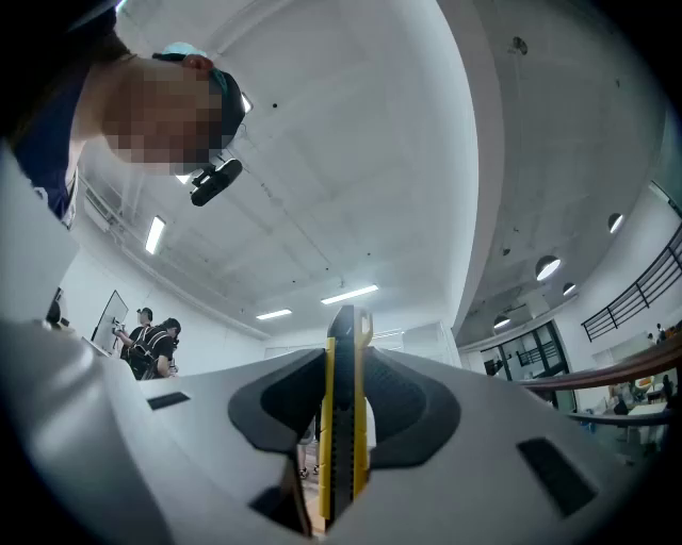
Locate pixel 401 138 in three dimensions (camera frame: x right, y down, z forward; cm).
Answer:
(85.7, -195.2, 191.2)

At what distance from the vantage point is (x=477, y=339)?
4.485 m

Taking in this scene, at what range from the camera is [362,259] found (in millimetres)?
3798

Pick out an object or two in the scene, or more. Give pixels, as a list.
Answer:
- utility knife [344,425]

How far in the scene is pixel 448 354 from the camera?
2755mm

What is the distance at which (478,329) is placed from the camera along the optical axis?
459.4 cm

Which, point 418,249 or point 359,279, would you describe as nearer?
point 418,249

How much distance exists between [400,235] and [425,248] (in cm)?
76.9

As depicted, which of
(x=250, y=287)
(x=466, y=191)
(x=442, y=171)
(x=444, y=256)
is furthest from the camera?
(x=250, y=287)

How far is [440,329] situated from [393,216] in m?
2.659

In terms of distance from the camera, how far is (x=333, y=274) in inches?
166.32

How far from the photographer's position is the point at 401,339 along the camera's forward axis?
3463mm

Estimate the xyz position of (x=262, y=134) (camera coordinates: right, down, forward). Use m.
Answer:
(-1.203, -2.044, 1.837)

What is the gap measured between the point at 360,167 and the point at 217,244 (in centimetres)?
371.4

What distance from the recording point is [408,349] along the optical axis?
331.1cm

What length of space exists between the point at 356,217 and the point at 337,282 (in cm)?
201.0

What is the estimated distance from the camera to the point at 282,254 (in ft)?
12.195

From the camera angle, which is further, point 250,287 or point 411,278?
point 250,287
